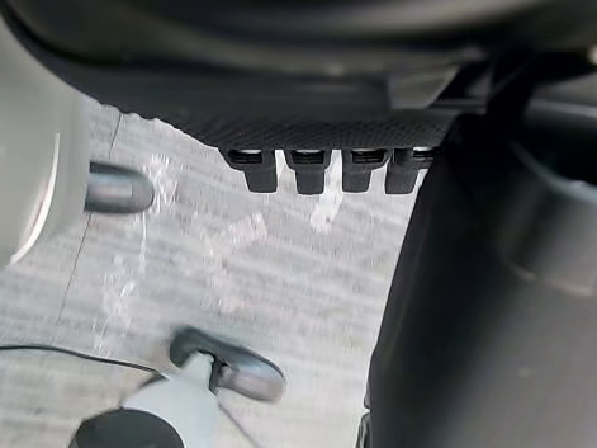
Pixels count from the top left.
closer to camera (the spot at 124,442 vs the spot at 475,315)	spot at 475,315
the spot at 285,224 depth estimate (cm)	65
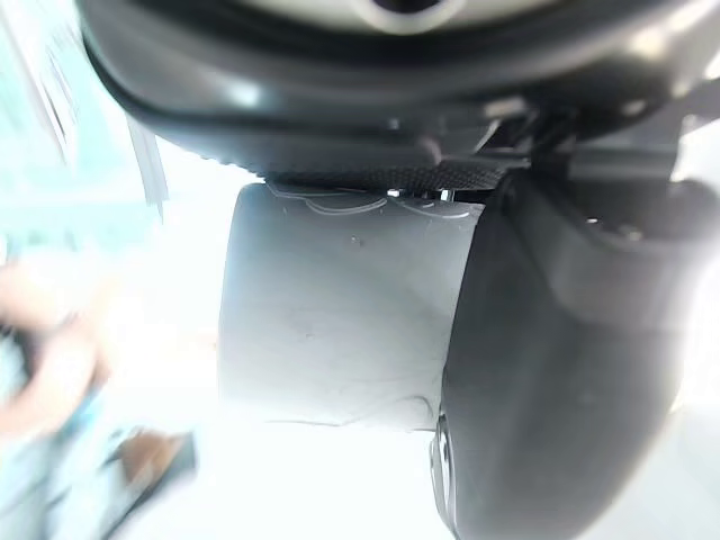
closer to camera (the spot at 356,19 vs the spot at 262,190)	spot at 356,19
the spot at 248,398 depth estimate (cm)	7
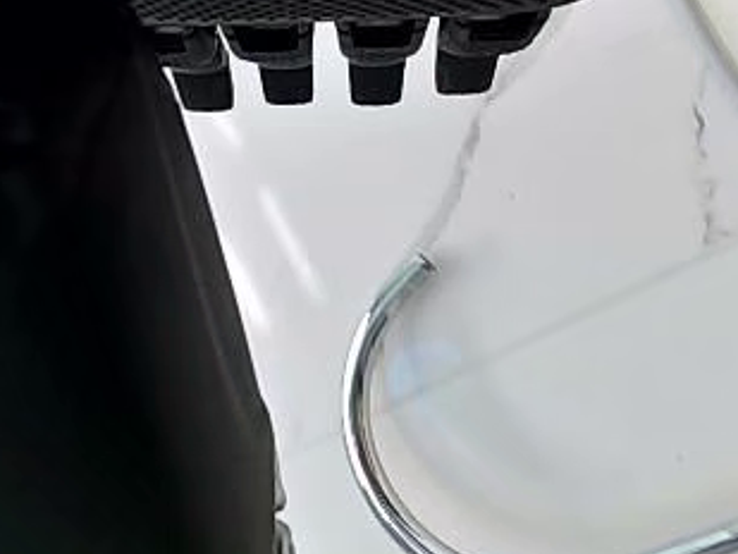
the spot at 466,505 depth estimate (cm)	48
